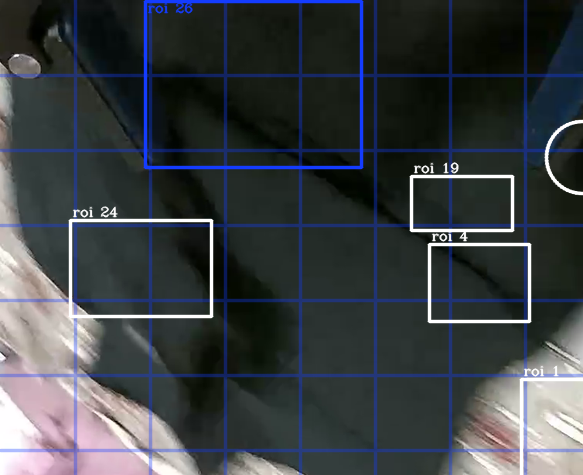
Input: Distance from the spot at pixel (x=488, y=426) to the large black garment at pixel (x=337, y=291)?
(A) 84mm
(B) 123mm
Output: (B) 123mm
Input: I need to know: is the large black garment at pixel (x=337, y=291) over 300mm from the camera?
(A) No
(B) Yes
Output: (A) No
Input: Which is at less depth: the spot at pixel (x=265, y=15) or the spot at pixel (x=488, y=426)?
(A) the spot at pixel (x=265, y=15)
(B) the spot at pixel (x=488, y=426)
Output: (A) the spot at pixel (x=265, y=15)
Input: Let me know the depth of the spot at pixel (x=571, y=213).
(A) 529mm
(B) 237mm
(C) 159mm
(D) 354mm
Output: (C) 159mm
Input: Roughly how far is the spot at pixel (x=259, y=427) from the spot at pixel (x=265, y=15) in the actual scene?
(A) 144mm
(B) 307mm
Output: (B) 307mm
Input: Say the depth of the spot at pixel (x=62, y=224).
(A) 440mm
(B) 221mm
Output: (A) 440mm
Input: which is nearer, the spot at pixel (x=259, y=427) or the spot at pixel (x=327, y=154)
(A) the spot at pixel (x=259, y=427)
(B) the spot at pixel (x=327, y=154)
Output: (B) the spot at pixel (x=327, y=154)
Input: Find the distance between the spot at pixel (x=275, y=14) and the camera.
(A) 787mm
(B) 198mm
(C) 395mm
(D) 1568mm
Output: (B) 198mm
